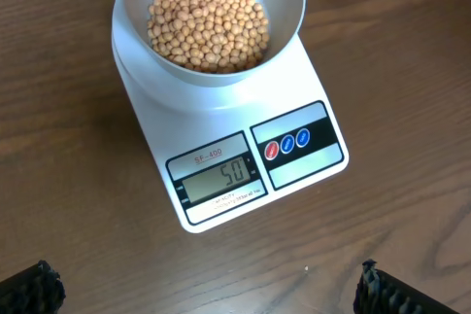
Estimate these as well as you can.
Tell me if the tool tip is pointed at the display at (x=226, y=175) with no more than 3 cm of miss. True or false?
false
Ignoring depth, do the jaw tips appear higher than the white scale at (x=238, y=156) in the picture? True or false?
false
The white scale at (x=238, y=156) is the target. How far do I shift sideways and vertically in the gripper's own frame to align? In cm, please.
2.2 to the right; 2.5 down
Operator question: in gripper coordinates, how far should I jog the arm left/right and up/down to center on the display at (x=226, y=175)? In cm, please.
1.2 to the right; 3.8 down
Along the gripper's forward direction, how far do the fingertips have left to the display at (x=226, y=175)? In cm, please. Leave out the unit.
15.5
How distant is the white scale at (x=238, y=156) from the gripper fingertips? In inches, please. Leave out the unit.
6.5
